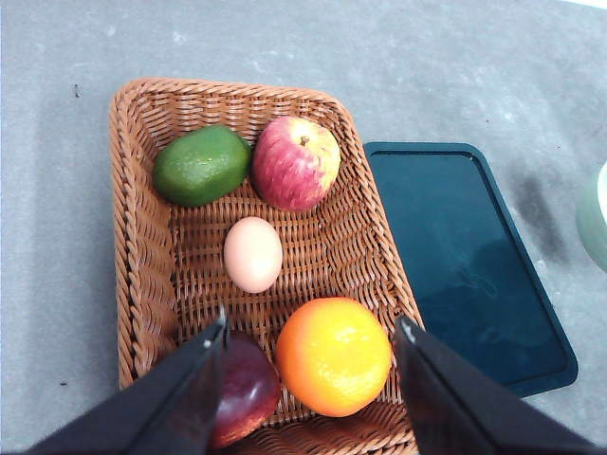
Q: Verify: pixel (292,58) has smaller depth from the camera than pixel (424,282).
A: Nope
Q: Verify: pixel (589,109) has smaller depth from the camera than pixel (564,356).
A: Nope
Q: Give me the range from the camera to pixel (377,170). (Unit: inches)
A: 17.8 inches
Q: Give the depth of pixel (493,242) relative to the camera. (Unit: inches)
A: 17.9 inches
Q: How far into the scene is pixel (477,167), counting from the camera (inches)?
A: 19.7 inches
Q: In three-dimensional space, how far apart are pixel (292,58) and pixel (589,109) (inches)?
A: 18.2 inches
